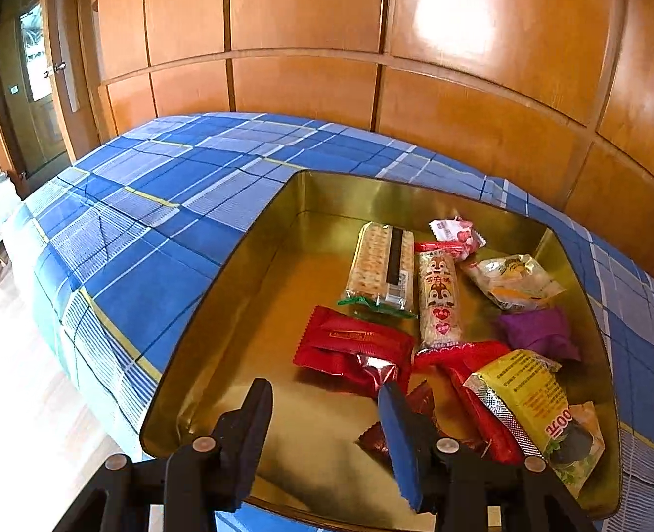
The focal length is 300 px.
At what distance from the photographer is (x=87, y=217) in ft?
1.129

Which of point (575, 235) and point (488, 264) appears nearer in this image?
point (488, 264)

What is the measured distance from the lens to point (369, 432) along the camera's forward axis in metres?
0.153

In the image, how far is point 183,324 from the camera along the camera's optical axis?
0.218 metres

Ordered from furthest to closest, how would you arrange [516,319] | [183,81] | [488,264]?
[183,81] > [488,264] > [516,319]

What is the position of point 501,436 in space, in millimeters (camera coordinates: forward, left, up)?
(144, -110, -101)

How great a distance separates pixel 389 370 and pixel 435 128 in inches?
19.19

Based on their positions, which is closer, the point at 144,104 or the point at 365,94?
the point at 365,94

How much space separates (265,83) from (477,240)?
23.47 inches

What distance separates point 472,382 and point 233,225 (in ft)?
0.885

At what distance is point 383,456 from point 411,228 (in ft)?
0.746

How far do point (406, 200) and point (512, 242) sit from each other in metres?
0.125

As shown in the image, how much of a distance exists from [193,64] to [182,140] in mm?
334

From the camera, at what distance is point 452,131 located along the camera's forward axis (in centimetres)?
48.8

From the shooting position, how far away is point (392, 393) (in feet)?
0.333

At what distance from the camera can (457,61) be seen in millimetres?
401

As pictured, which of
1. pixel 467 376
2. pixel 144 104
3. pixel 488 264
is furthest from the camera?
pixel 144 104

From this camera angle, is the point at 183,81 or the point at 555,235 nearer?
the point at 555,235

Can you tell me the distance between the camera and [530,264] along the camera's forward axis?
223 mm

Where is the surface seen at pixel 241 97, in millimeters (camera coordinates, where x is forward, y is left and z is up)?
(664, 211, 433)

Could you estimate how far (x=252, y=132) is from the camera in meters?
0.541

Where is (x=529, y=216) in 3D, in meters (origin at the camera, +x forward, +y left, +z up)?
(0.377, -0.300, 0.084)

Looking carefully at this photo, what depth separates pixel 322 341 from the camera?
186mm
